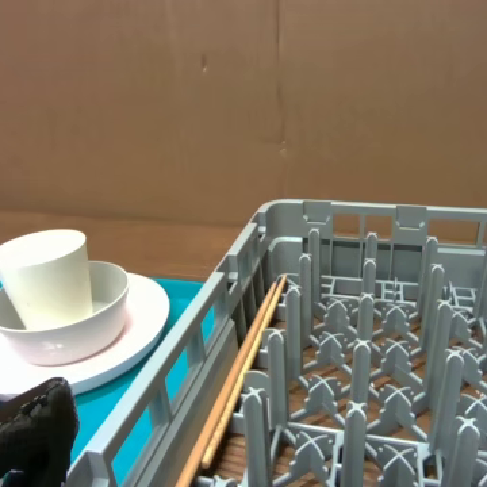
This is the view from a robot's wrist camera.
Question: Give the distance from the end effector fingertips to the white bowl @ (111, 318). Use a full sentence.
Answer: The gap between the jaw tips and the white bowl @ (111, 318) is about 12.7 inches.

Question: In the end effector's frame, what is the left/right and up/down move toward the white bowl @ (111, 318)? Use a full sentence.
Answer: The in-plane displacement from the gripper axis to the white bowl @ (111, 318) amounts to 5.9 inches to the left and 5.8 inches down.

